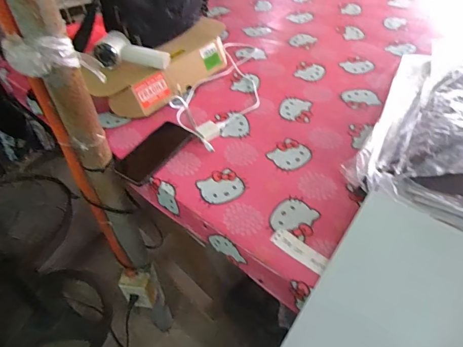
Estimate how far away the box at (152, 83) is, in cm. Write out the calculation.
Edge pixels: (90, 94), (225, 25)
True size ≈ 34.7 cm
Size in pixels = √((225 − 90)² + (94 − 25)²) = 152 px
Focal length ≈ 360 px
Distance = focal length × true size / size in pixels = 360 × 34.7 / 152 = 82.2 cm
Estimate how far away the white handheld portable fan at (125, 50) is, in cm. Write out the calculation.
Edge pixels: (98, 41), (163, 69)
True size ≈ 15.8 cm
Size in pixels = √((163 − 98)² + (69 − 41)²) = 71 px
Distance = focal length × true size / size in pixels = 360 × 15.8 / 71 = 80.1 cm
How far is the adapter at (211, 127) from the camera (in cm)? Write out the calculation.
Edge pixels: (259, 50), (184, 129)
True size ≈ 25.4 cm
Size in pixels = √((259 − 184)² + (129 − 50)²) = 109 px
Distance = focal length × true size / size in pixels = 360 × 25.4 / 109 = 83.9 cm
